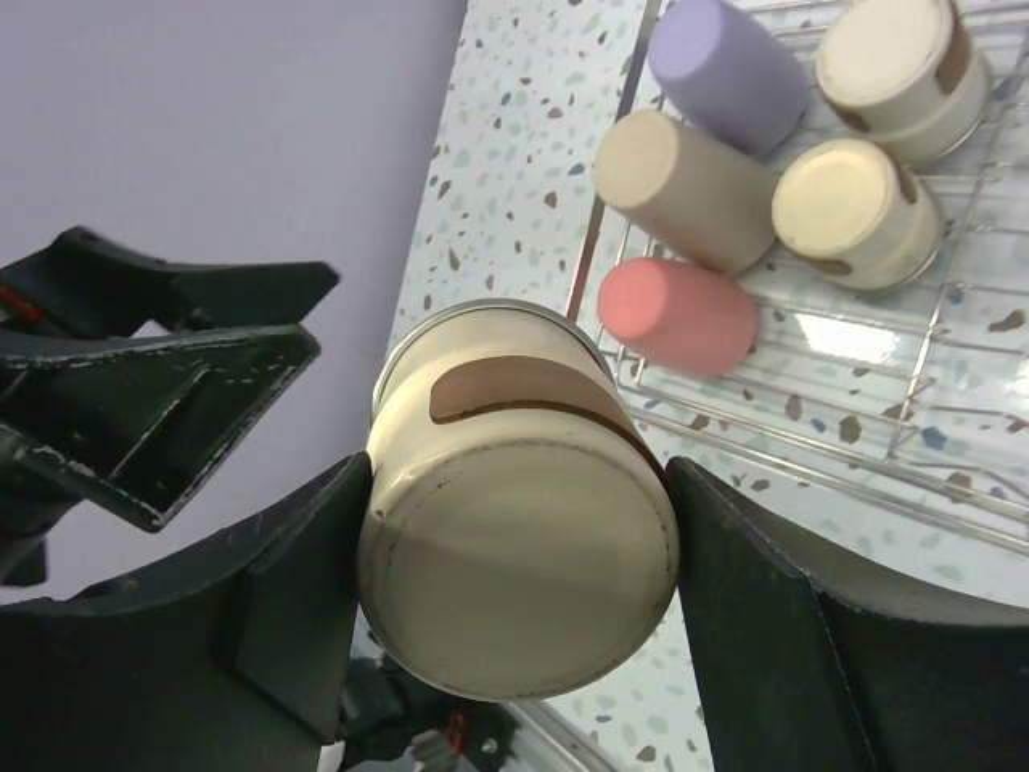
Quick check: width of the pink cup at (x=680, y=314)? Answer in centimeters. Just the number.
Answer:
6.8
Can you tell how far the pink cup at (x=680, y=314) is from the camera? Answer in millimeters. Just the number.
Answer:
391
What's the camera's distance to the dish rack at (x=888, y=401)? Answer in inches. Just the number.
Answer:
16.3
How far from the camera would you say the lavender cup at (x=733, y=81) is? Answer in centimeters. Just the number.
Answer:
38.8
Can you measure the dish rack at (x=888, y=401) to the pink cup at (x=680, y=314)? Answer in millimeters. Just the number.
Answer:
155
